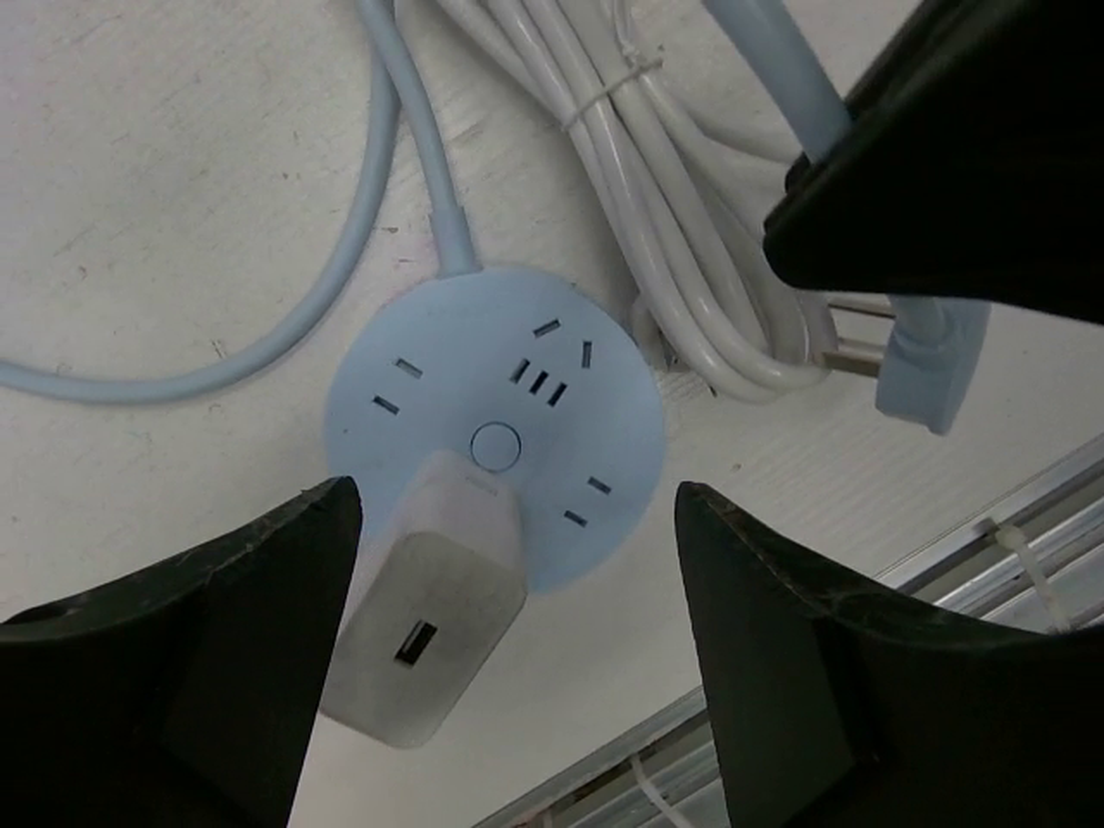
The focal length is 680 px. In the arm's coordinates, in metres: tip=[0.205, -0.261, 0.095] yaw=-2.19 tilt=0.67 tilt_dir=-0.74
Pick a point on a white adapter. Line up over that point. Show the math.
White adapter: pixel (439, 590)
Going straight down, the gripper lands at: (505, 439)
Offset right in the image ≈ -0.018 m
Offset up in the image ≈ -0.020 m
Image right, in the arm's axes = (cos(yaw), sin(yaw)) = (cos(-2.19), sin(-2.19)) = (-0.580, -0.814)
Image up, in the arm's axes = (-sin(yaw), cos(yaw)) = (0.814, -0.580)
Move = offset right * image right + offset up * image up = -0.018 * (-0.580, -0.814) + (-0.020) * (0.814, -0.580) = (-0.006, 0.026) m
Goal = tip + move = (0.205, -0.261) + (-0.006, 0.026) = (0.199, -0.235) m
Distance to move = sqrt((-0.006)^2 + 0.026^2) = 0.027 m
Lined up already (within 0.02 m)? 0.027 >= 0.02, so no
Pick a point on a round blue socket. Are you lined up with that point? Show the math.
Round blue socket: pixel (495, 366)
Going straight down, the gripper lands at: (505, 439)
Offset right in the image ≈ -0.002 m
Offset up in the image ≈ 0.022 m
Image right, in the arm's axes = (cos(yaw), sin(yaw)) = (cos(-2.19), sin(-2.19)) = (-0.580, -0.814)
Image up, in the arm's axes = (-sin(yaw), cos(yaw)) = (0.814, -0.580)
Move = offset right * image right + offset up * image up = -0.002 * (-0.580, -0.814) + 0.022 * (0.814, -0.580) = (0.019, -0.011) m
Goal = tip + move = (0.205, -0.261) + (0.019, -0.011) = (0.224, -0.272) m
Distance to move = sqrt(0.019^2 + (-0.011)^2) = 0.022 m
Lined up (within 0.02 m)? 0.022 >= 0.02, so no
